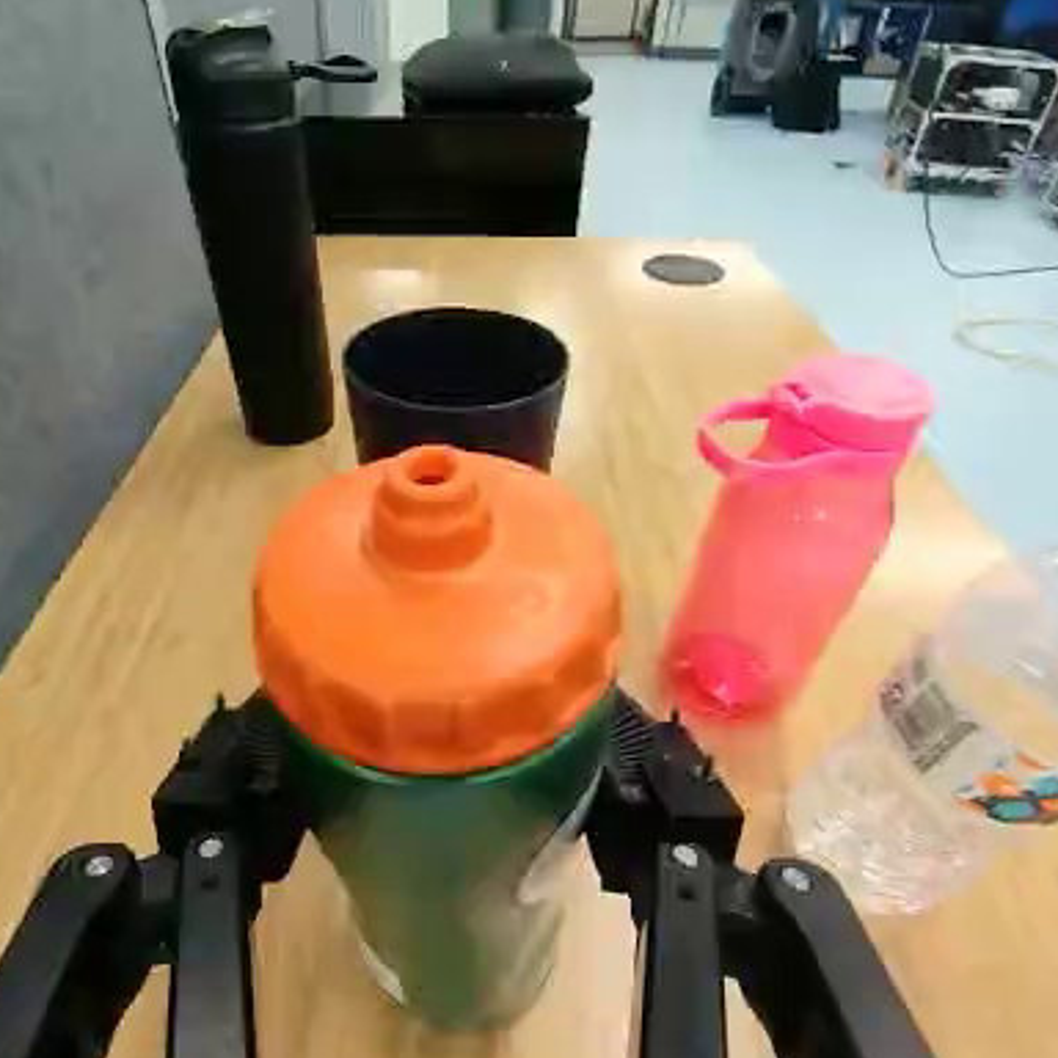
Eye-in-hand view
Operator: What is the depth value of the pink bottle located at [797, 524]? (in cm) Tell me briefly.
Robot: 25.1 centimeters or so.
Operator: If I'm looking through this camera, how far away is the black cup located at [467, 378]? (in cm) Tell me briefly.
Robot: It's roughly 29.9 centimeters from the lens.
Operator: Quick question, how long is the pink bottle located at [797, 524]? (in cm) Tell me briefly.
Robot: It measures roughly 17.0 centimeters.
